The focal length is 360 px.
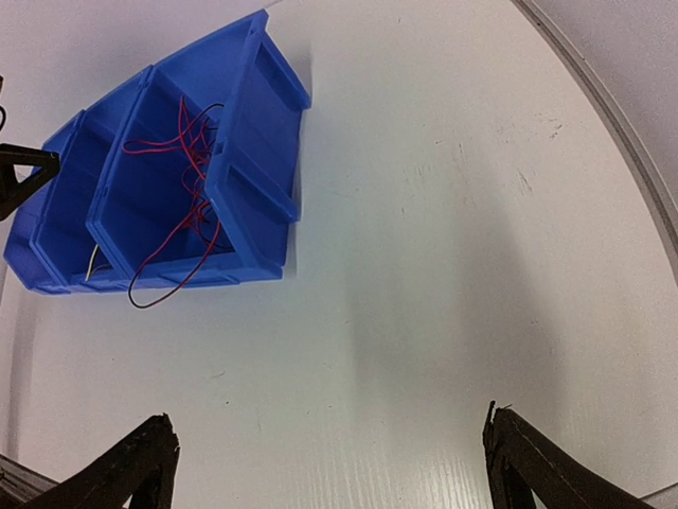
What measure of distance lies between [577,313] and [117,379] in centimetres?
45.5

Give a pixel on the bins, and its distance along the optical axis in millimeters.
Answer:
[249,150], 269 millimeters

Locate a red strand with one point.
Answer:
(170,279)

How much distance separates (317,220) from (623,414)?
0.943 ft

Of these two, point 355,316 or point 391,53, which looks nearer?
point 355,316

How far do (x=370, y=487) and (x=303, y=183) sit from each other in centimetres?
26.4

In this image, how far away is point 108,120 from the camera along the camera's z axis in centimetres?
41.2

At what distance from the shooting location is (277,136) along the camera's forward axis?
31.7cm

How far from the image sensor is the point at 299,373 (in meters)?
0.28

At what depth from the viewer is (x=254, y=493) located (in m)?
0.25

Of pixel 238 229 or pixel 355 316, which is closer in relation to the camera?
pixel 238 229

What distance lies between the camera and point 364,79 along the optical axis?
13.97 inches

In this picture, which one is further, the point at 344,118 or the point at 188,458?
the point at 344,118

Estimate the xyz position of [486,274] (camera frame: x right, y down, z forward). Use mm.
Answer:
(111, 14, 245)

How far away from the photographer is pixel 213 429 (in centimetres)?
28.8

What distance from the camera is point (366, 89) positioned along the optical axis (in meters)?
0.35

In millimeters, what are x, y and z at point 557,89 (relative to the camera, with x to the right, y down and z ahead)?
(206, -151, 265)

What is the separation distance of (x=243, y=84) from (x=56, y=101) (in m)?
0.64

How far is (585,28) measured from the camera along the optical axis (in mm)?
251
